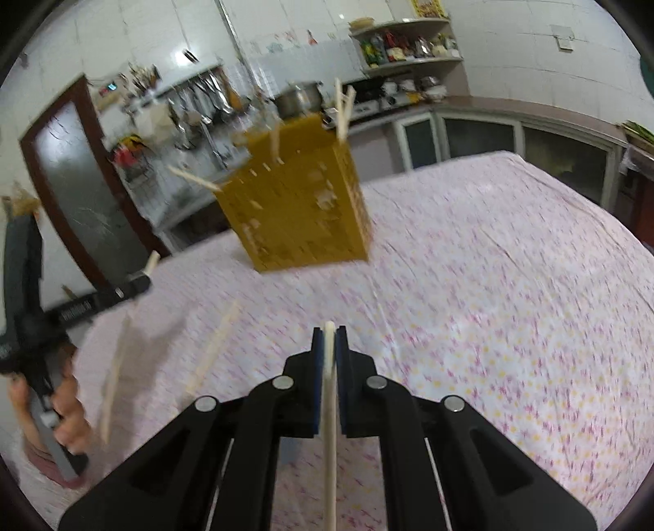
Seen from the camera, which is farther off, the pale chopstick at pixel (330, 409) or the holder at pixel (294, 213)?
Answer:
holder
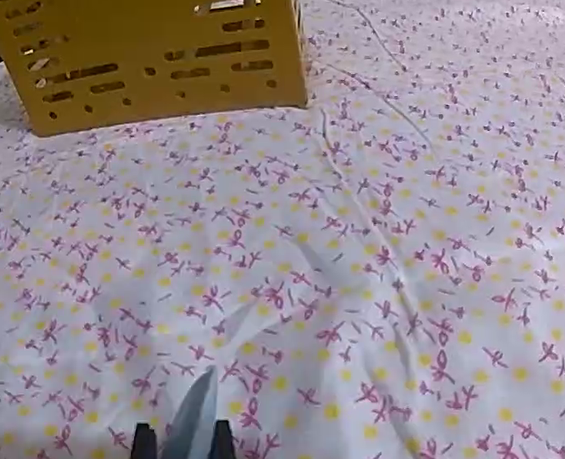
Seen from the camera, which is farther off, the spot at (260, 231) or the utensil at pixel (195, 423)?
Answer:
spot at (260, 231)
